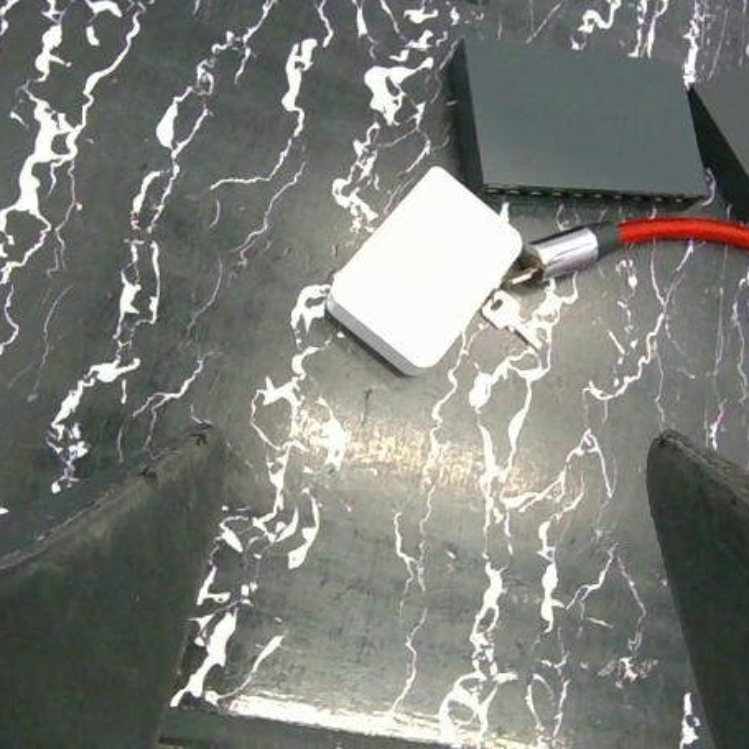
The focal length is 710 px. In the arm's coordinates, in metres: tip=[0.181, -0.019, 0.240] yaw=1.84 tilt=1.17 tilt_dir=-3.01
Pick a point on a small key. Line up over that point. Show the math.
Small key: pixel (502, 308)
Where the gripper would land: (297, 511)
Error right in the picture ≈ 0.113 m
Error up in the picture ≈ 0.119 m
Picture right, in the arm's axes = (cos(yaw), sin(yaw)) = (cos(1.84), sin(1.84)) = (-0.266, 0.964)
Picture up, in the arm's axes = (-sin(yaw), cos(yaw)) = (-0.964, -0.266)
Move = error right × picture right + error up × picture up = 0.113 × (-0.266, 0.964) + 0.119 × (-0.964, -0.266) = (-0.145, 0.077) m
New position = tip + move = (0.181, -0.019) + (-0.145, 0.077) = (0.036, 0.058) m
Distance to move = √((-0.145)² + 0.077²) = 0.164 m
Already lined up (within 0.02 m)? 0.164 ≥ 0.02, so no
